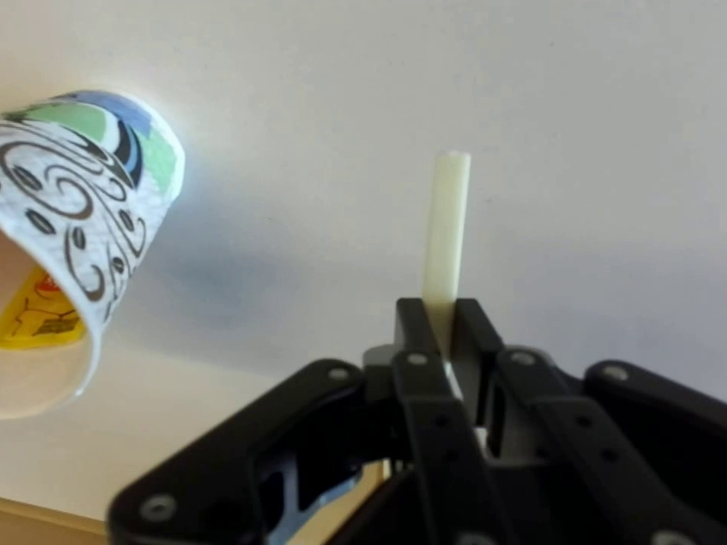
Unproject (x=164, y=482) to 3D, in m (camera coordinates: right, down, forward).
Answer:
(-0.032, 0.034, 0.087)

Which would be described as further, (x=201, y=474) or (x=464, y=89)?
(x=464, y=89)

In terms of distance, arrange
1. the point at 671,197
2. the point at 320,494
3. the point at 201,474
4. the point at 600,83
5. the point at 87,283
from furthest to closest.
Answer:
the point at 671,197 > the point at 600,83 > the point at 87,283 > the point at 320,494 > the point at 201,474

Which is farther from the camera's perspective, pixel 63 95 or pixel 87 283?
pixel 63 95

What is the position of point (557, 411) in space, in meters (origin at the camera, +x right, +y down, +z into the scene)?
(0.035, 0.025, 0.102)

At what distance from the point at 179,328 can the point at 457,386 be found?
0.604ft

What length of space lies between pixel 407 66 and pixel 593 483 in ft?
0.563

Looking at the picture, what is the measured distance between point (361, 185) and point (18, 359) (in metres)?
0.148

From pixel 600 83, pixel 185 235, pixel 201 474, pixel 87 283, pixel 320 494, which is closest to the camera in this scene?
pixel 201 474

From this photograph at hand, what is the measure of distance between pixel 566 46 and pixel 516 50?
0.69 inches

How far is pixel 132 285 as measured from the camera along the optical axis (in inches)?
11.13

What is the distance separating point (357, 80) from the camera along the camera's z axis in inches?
8.57

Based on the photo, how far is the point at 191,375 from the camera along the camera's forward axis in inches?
12.48

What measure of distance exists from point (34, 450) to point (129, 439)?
2.97 inches

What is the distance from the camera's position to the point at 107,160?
184mm

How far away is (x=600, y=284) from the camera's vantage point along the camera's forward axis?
0.861ft

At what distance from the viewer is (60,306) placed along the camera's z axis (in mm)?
204

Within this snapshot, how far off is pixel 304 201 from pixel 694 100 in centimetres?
15.7

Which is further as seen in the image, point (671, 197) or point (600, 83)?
point (671, 197)

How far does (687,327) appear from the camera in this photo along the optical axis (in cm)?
27.2

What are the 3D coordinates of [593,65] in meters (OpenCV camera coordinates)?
(0.084, -0.076, 0.209)

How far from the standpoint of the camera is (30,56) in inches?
8.66

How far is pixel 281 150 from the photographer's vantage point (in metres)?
0.236
